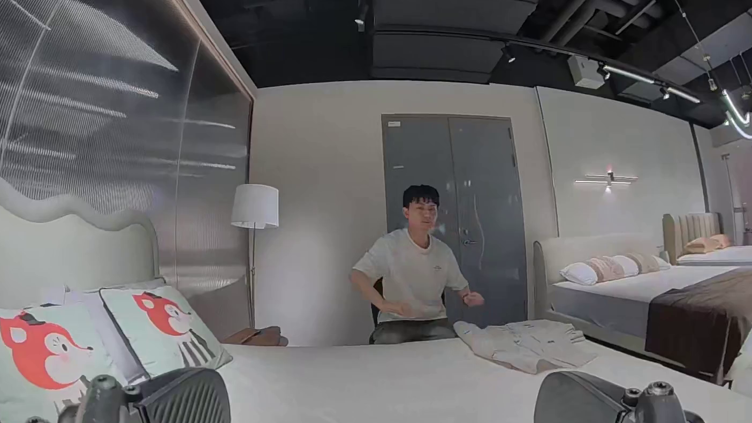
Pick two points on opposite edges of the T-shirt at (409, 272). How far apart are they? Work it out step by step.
Actual span ≈ 52.3 cm
Endpoints: (390, 232), (432, 319)
Span in the image = √((432 - 390)² + (319 - 232)²) = 97 px
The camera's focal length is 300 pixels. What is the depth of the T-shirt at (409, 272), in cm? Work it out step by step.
Depth = focal length · actual span / span in the image = 300 · 52.3 / 97 = 161.8 cm
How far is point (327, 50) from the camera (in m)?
2.993
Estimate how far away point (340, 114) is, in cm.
294.0
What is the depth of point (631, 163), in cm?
314.1
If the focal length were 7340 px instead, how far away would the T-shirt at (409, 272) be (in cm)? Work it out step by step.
Depth = focal length · actual span / span in the image = 7340 · 52.3 / 97 = 3957.5 cm
